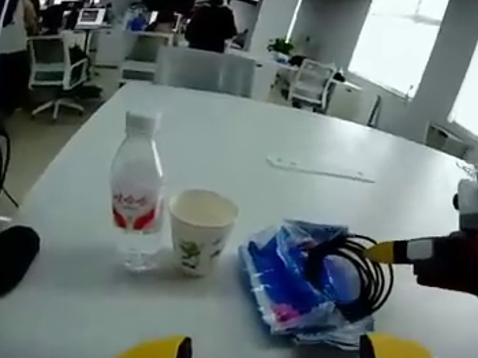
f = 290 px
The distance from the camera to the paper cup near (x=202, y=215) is 30.4 centimetres.
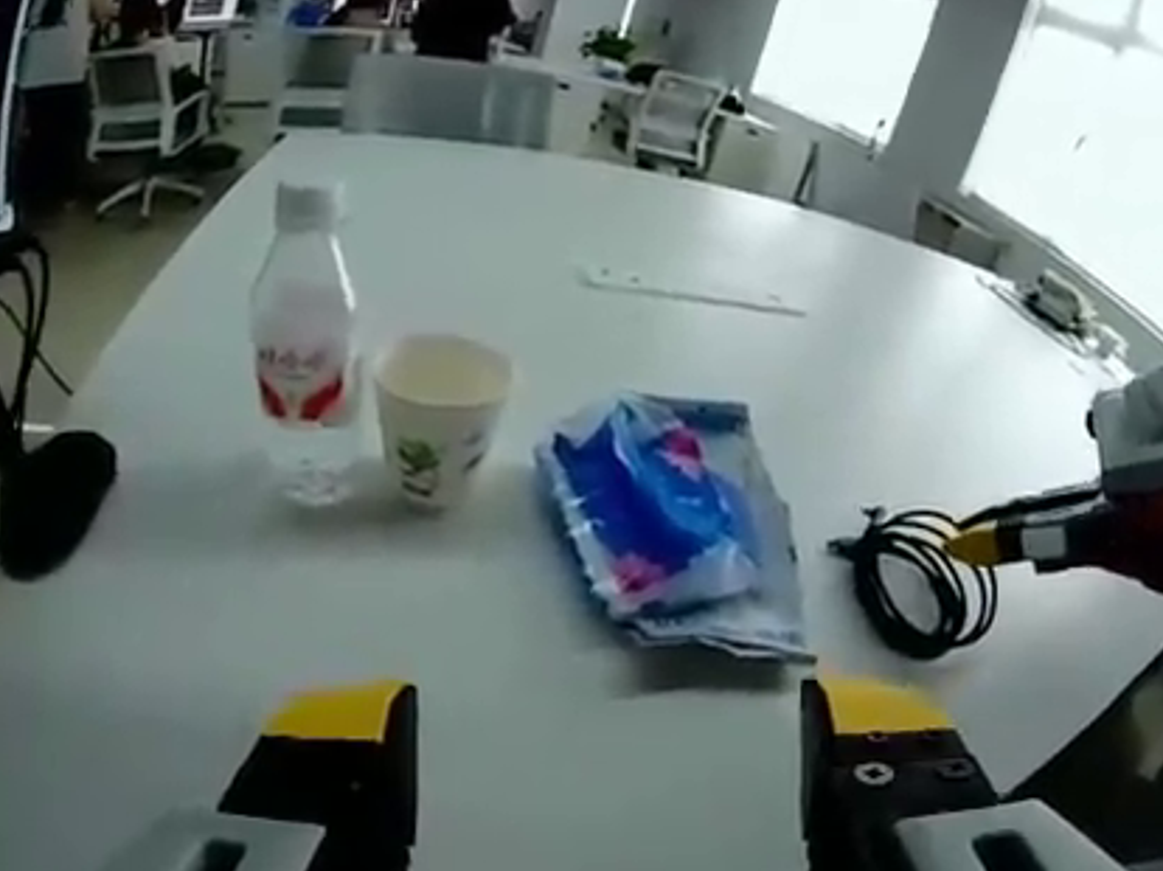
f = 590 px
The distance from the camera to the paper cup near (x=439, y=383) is 30.5 centimetres.
